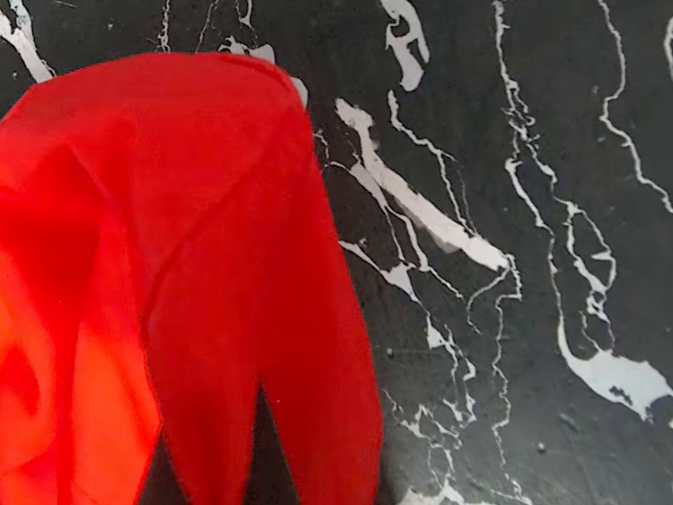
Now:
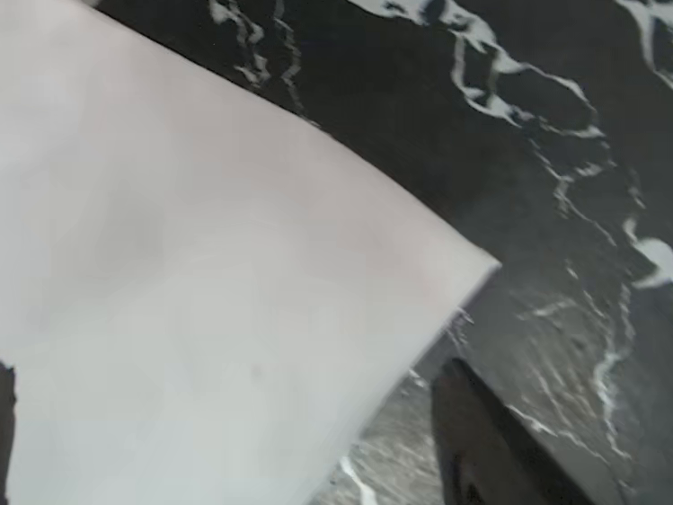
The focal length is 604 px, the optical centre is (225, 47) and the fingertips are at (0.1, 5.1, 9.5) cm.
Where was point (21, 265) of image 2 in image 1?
out of view
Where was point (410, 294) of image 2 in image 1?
out of view
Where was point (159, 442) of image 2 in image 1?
out of view
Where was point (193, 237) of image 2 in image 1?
out of view
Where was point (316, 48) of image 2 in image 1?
[531, 410]
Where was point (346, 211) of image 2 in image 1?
out of view
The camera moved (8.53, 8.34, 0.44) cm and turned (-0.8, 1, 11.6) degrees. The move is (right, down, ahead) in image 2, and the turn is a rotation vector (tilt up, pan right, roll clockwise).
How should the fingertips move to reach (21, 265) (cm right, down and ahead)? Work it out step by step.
Same point in image 1: out of view, so can't triangulate
Depth by eye ≈ 16.4 cm
Right of the camera ≈ -5.5 cm
Down from the camera ≈ 5.5 cm
From the fingertips = (right, down, depth) − fingertips = (-5.5, 5.5, 16.4) − (0.1, 5.1, 9.5) = (-5.6, 0.4, 6.9) cm
Would closing now pinch that exact spot? no
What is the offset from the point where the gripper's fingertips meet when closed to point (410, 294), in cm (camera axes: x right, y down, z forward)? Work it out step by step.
Same point in image 1: out of view, so can't triangulate
Depth by eye ≈ 15.1 cm
Right of the camera ≈ 4.6 cm
Down from the camera ≈ 5.8 cm
From the fingertips = (right, down, depth) − fingertips = (4.6, 5.8, 15.1) − (0.1, 5.1, 9.5) = (4.5, 0.7, 5.6) cm
Would closing now pinch that exact spot? no
